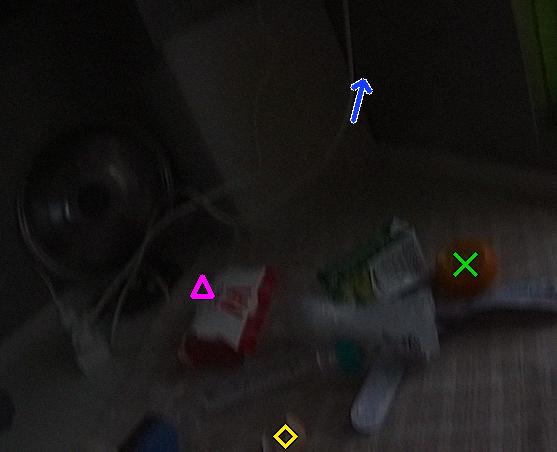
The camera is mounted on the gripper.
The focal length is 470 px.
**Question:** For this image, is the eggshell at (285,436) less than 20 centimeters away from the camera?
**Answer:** no

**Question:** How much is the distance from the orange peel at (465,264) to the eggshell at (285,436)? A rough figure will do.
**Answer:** approx 26 centimeters

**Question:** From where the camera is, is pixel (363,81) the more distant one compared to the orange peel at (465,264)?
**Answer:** yes

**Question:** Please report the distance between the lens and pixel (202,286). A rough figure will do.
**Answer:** About 70 centimeters from the camera.

